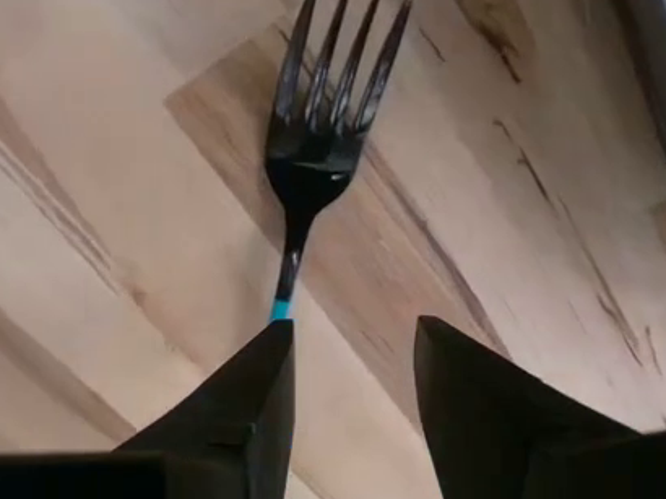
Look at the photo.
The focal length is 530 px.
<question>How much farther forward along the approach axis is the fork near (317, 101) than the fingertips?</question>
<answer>Approx. 5.5 centimeters.</answer>
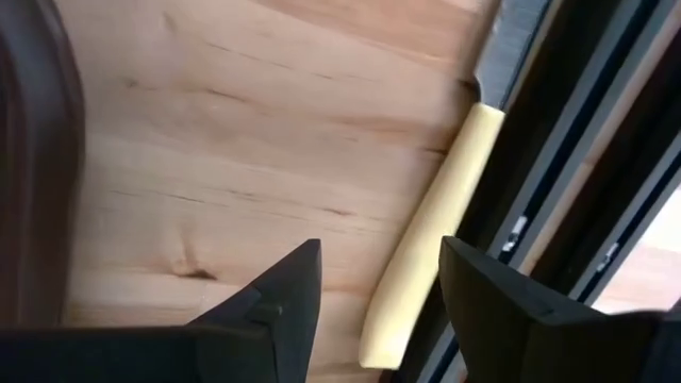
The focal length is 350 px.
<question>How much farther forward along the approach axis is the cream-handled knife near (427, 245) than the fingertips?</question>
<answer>Approx. 2.3 centimeters.</answer>
